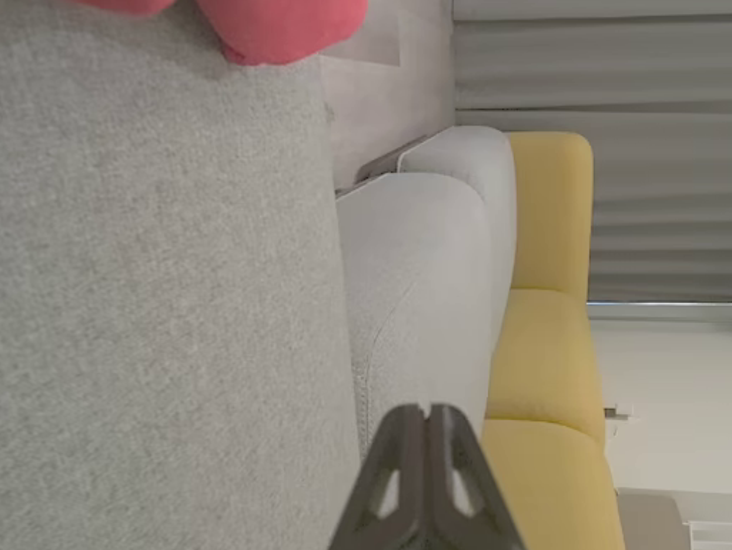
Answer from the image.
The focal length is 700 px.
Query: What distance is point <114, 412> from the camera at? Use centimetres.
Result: 19.4 centimetres
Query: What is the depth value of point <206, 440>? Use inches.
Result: 9.7 inches
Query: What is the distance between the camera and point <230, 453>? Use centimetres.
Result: 26.3 centimetres
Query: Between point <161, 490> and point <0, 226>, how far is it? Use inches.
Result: 3.8 inches
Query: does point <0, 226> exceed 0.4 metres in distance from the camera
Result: no
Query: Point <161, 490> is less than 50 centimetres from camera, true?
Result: yes
